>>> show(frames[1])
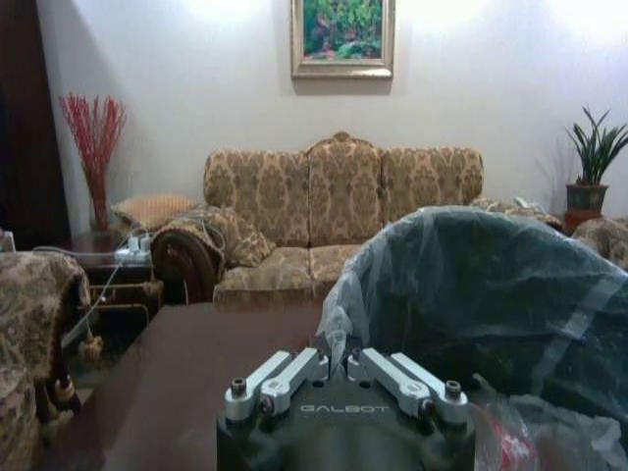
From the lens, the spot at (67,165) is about 2.51m away.
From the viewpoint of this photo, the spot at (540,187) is 2.74m away.
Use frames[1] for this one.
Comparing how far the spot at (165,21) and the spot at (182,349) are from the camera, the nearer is the spot at (182,349).
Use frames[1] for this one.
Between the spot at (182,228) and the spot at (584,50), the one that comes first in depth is the spot at (182,228).
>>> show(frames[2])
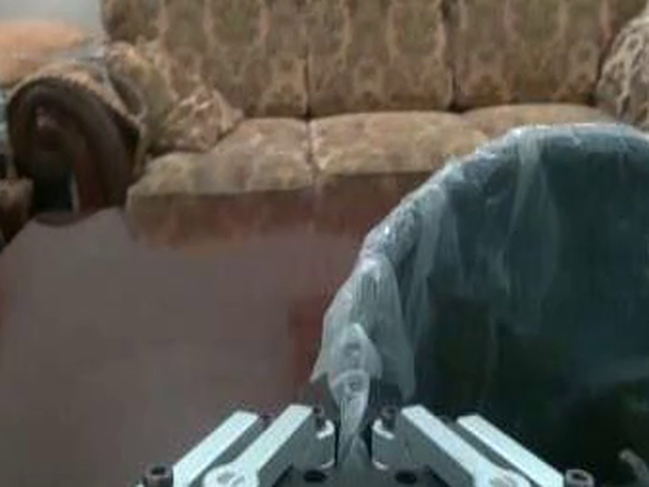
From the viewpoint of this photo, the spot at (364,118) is 2.22m away.
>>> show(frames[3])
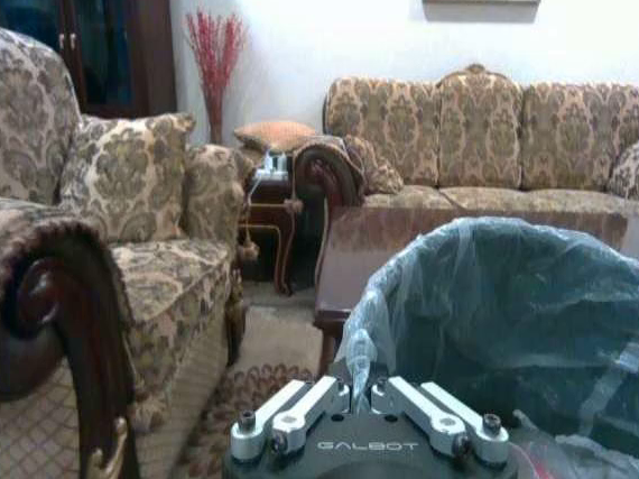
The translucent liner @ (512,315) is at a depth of 0.25m.
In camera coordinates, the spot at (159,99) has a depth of 2.64m.
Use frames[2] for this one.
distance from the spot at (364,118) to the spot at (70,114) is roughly 0.99m
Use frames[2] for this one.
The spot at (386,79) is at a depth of 2.30m.
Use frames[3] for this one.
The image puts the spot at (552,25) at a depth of 2.49m.
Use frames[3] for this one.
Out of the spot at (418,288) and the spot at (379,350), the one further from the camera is the spot at (418,288).
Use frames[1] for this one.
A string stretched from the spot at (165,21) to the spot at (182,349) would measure 2.10m.
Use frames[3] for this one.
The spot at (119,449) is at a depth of 0.77m.
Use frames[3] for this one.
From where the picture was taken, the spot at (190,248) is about 1.21m away.
